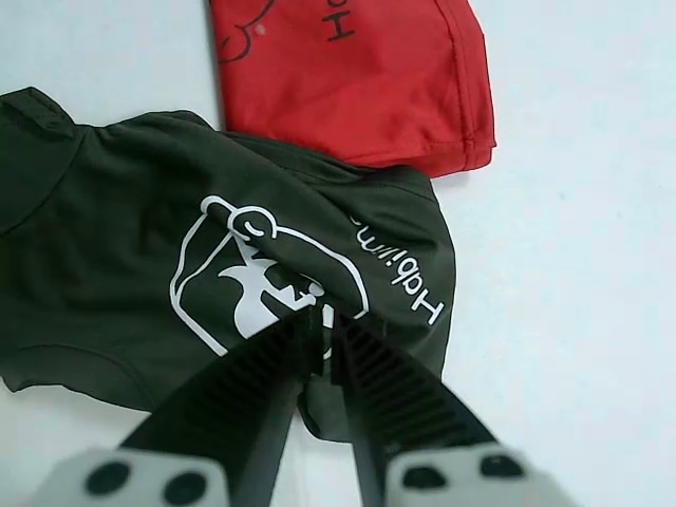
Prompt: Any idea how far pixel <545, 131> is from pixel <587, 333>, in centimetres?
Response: 14.4 cm

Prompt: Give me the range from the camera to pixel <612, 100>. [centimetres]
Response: 34.7 cm

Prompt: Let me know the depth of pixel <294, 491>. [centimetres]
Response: 29.4 cm

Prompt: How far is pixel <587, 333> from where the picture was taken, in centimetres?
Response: 33.0 cm

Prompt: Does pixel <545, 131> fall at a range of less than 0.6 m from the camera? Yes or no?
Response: Yes

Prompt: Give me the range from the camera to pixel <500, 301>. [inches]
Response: 12.7 in

